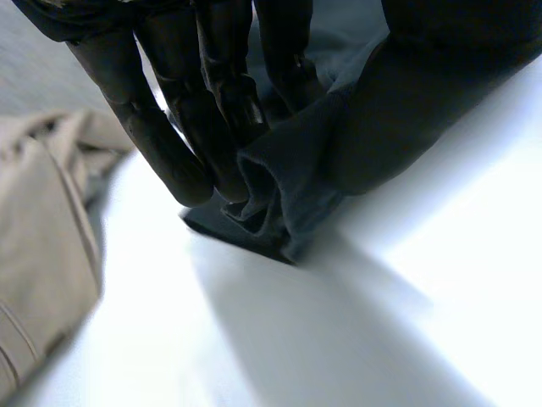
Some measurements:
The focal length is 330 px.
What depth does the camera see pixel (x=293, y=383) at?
About 17.6cm.

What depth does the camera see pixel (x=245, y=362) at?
About 19.2cm.

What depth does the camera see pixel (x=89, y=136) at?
About 36.4cm.

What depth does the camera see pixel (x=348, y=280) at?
About 20.3cm.

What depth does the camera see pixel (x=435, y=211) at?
About 21.5cm.

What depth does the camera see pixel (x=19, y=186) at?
About 24.3cm.

